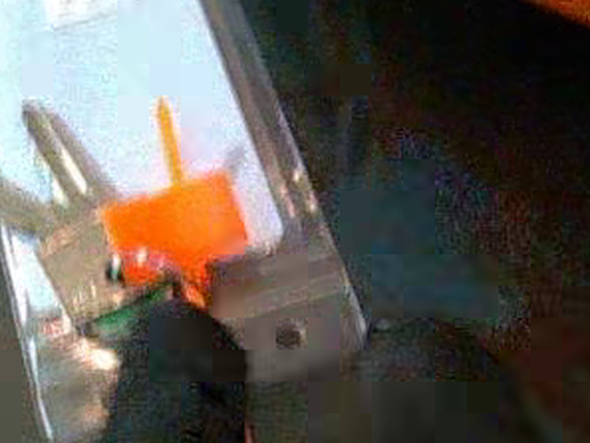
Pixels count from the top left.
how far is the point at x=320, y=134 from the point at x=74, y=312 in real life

6.4 centimetres.

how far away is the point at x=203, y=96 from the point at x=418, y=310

6.4 centimetres.

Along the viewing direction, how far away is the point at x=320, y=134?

17.4 centimetres.

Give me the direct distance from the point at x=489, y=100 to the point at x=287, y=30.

4.8 centimetres.

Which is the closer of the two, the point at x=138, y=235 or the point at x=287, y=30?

The point at x=138, y=235.

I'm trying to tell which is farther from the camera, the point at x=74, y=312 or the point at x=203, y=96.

The point at x=203, y=96.

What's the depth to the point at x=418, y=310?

15.8 centimetres.

